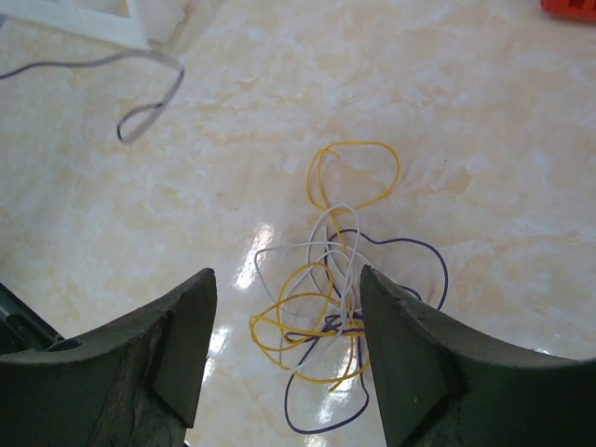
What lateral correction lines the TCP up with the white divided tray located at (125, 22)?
0.171 m to the left, roughly.

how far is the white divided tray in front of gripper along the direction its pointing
It's 0.315 m.

